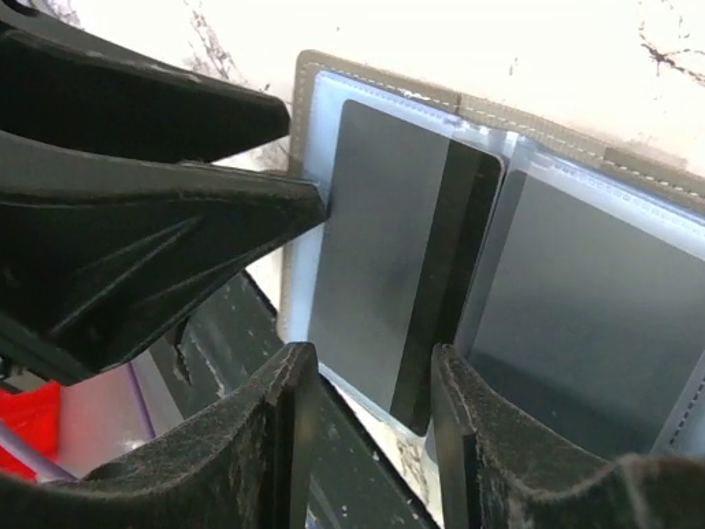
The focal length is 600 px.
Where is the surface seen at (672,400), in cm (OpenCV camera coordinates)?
(6.3, 2.7, 11.2)

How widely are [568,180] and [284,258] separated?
114 mm

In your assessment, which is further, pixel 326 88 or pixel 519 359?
pixel 326 88

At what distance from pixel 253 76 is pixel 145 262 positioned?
0.114 m

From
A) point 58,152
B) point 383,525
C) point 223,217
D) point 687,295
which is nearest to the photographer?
point 687,295

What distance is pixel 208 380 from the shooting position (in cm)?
31.7

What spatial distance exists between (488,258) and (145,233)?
0.085m

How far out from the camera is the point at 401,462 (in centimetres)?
19.7

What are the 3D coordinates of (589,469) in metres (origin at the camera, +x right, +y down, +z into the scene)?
(0.029, 0.025, 0.069)

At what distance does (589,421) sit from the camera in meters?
0.126

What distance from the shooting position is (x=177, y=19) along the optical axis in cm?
29.9

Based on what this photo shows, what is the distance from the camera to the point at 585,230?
122 mm

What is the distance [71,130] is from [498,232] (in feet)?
0.421

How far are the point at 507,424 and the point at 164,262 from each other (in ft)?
0.352

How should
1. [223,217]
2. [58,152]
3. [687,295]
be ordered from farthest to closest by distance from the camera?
[223,217], [58,152], [687,295]

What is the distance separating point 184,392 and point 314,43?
0.225 m

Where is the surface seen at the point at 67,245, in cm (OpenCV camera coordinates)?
(-6.8, -0.4, 14.7)

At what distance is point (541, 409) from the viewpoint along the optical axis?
13.5cm

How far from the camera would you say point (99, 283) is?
0.509 ft

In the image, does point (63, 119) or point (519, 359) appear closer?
point (519, 359)

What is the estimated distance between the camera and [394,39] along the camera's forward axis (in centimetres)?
17.4

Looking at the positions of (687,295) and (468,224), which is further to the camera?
(468,224)

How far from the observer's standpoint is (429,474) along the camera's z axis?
0.611 ft
